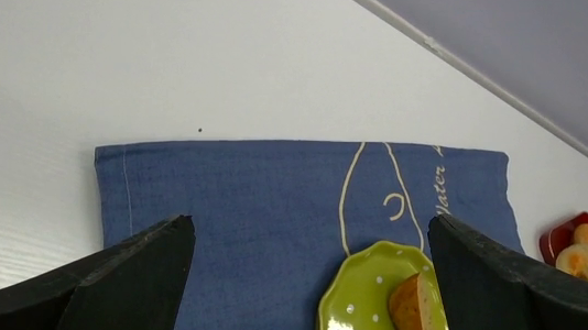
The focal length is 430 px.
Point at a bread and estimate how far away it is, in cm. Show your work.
Pixel: (409, 300)
Edges: (396, 329), (432, 326)
Size in the image = √((432 - 396)² + (329 - 326)²) = 36 px
True size ≈ 3.7 cm
Distance from the camera = focal length · true size / size in the image = 430 · 3.7 / 36 = 44.2 cm
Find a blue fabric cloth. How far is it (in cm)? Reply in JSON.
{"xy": [279, 209], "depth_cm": 40.9}
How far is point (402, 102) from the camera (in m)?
0.568
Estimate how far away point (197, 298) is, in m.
0.341
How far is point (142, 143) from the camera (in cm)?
34.9
